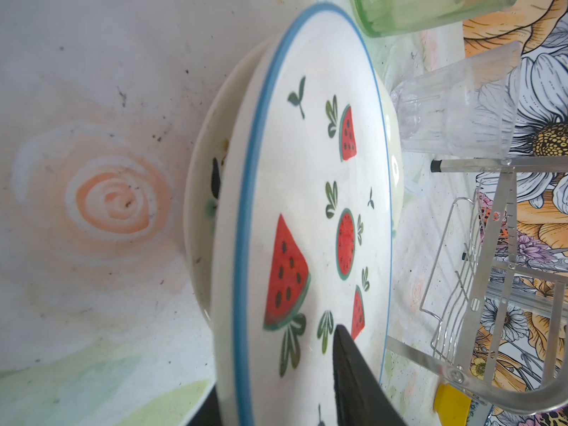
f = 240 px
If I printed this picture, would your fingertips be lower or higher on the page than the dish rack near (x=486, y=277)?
Lower

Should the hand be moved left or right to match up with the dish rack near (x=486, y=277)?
right

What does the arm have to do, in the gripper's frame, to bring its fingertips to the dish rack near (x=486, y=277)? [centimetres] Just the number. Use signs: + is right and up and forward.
(19.6, -8.3, 12.3)

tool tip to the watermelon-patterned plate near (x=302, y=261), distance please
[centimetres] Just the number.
3.0

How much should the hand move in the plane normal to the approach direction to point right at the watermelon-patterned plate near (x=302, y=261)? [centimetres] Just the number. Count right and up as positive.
(0.3, 2.1)

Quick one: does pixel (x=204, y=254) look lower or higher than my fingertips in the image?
Higher

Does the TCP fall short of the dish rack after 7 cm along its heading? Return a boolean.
True

